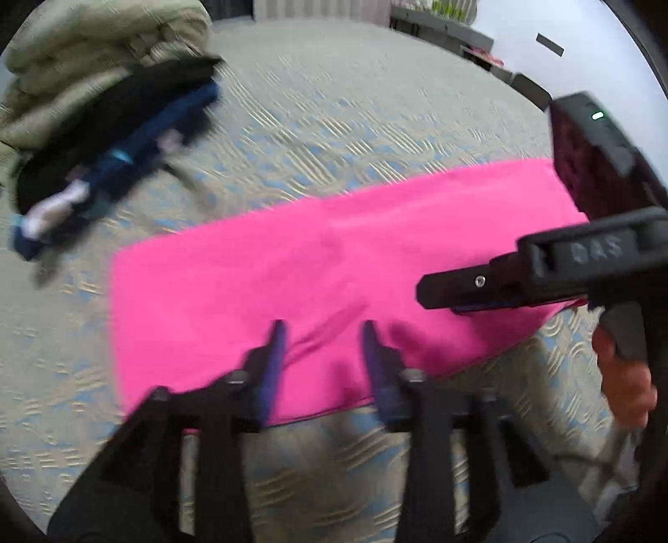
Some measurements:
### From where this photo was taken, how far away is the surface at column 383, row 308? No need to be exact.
17 centimetres.

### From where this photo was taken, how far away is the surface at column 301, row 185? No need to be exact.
23 centimetres.

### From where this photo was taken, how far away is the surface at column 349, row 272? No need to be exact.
18 centimetres.

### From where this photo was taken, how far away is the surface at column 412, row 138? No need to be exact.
29 centimetres.

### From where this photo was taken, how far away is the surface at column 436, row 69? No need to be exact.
50 centimetres.

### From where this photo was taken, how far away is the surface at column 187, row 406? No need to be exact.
6 centimetres.

